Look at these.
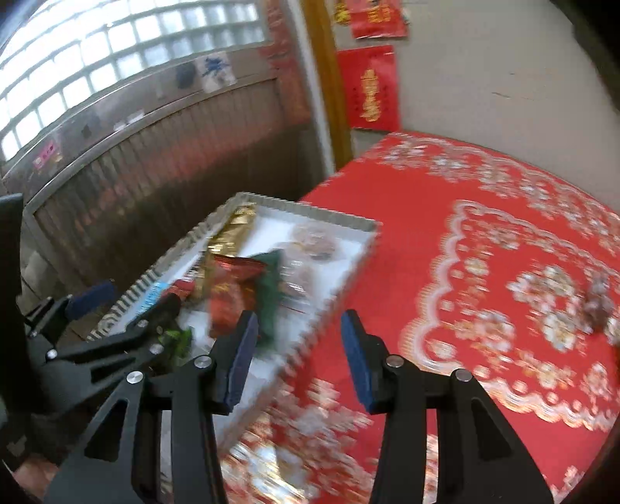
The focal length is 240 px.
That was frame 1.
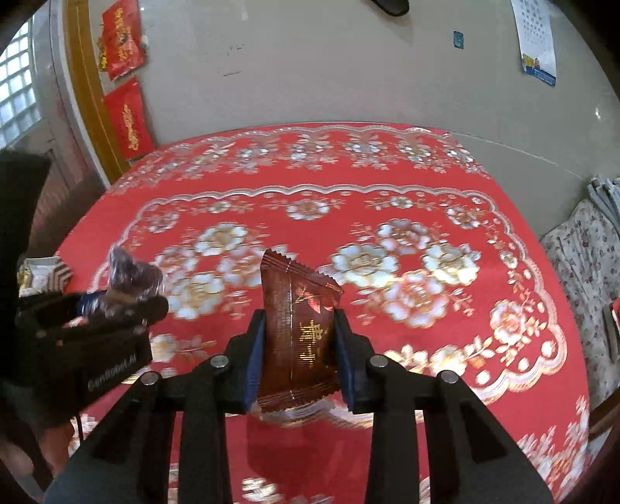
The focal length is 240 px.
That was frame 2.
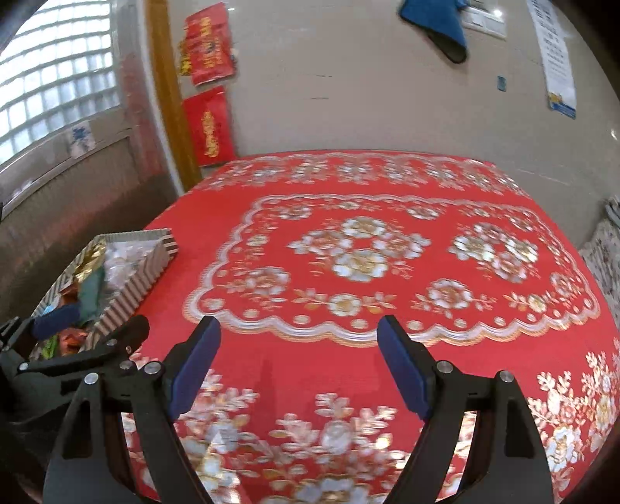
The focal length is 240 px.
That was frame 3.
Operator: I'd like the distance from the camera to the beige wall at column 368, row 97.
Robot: About 20.7 in.
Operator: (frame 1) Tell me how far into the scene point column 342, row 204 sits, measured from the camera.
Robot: About 13.7 in.
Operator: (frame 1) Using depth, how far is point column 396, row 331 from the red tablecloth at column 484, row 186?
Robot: About 12.9 in.
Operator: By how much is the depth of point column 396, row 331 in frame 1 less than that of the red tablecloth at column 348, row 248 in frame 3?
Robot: 3.6 in.
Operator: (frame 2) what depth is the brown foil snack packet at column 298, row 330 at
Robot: About 3.8 in.
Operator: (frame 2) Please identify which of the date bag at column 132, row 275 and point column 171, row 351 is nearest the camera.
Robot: The date bag at column 132, row 275.
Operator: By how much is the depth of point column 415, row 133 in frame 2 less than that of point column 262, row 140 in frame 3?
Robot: 9.1 in.
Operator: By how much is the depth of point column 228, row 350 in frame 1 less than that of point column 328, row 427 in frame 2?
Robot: 1.7 in.
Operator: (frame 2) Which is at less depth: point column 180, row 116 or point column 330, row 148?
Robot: Point column 330, row 148.
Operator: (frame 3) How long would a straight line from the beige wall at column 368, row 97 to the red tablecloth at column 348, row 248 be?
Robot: About 19.8 in.
